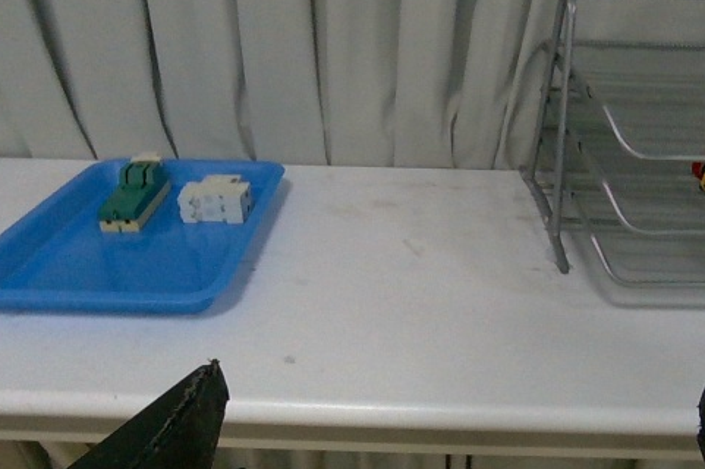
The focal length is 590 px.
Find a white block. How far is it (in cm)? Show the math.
Location: (214, 198)
Edges: (178, 199), (251, 199)
Span in the image = 251 - 178 = 73 px
Real span ≈ 8.4 cm
Depth = focal length × real span / span in the image = 590 × 8.4 / 73 = 67.9 cm
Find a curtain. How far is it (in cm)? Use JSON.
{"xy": [299, 18], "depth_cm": 71.9}
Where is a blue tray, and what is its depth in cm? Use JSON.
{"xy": [66, 273], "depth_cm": 60.6}
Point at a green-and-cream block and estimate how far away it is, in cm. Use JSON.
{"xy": [131, 195], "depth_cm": 69.1}
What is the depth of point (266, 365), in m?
0.49
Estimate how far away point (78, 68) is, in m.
0.77
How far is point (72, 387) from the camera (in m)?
0.47
